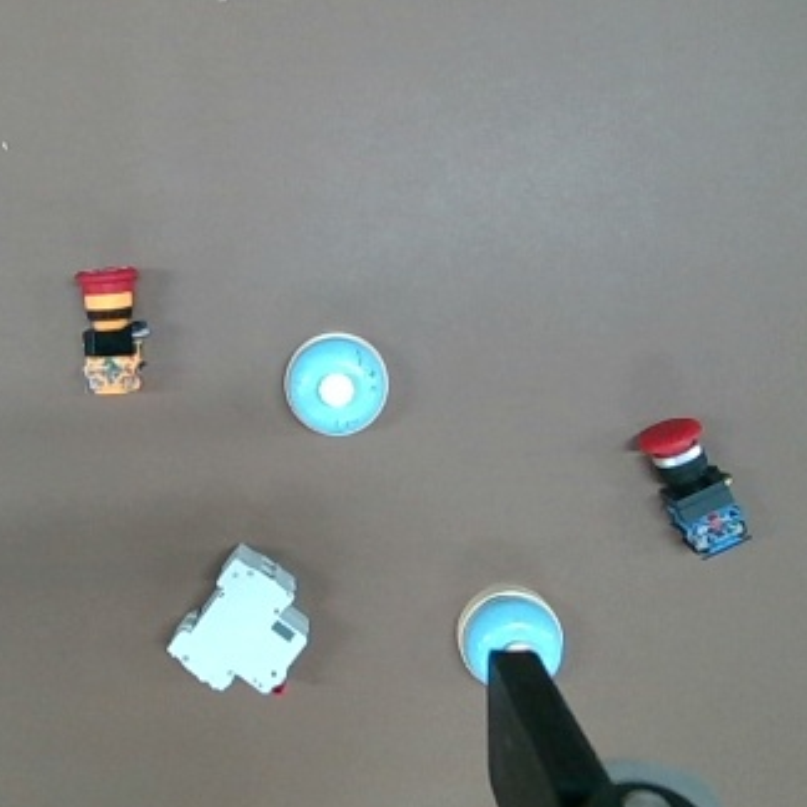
how far from the white block-shaped breaker @ <247, 633> are the gripper tips right now
443 mm

